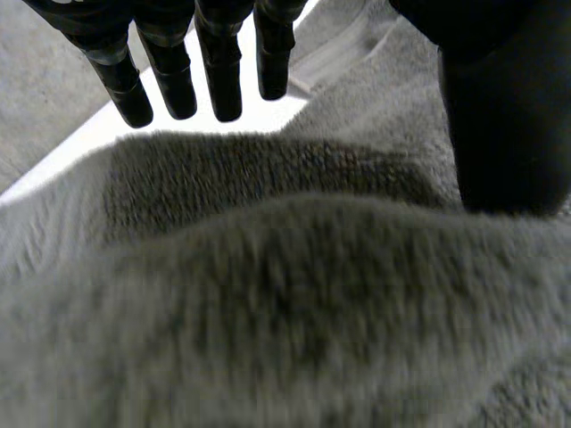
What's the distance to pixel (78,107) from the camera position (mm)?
570 mm
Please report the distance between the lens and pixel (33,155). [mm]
521 mm
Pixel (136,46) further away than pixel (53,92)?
yes
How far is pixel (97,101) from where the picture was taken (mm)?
594 mm
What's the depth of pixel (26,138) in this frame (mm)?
513 mm
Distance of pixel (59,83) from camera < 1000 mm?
yes
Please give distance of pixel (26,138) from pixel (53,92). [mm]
85 mm
